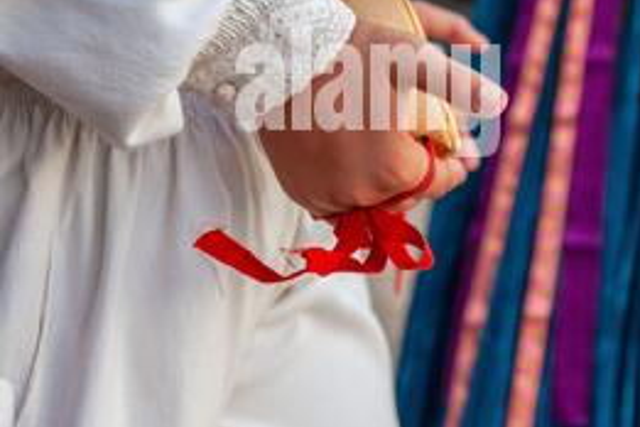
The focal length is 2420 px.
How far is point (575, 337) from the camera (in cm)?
211.2
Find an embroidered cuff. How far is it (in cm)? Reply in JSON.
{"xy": [270, 42], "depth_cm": 136.0}
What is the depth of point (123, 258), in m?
1.441
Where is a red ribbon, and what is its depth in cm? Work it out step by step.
Position in the image: (349, 246)
Edge pixels: (199, 251), (418, 229)
Size in pixels = √((418 - 199)² + (251 - 229)²) = 220 px
Physical size ≈ 12.8 cm
Depth = focal length × physical size / size in pixels = 2420 × 12.8 / 220 = 140.8 cm
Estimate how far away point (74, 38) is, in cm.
133.2
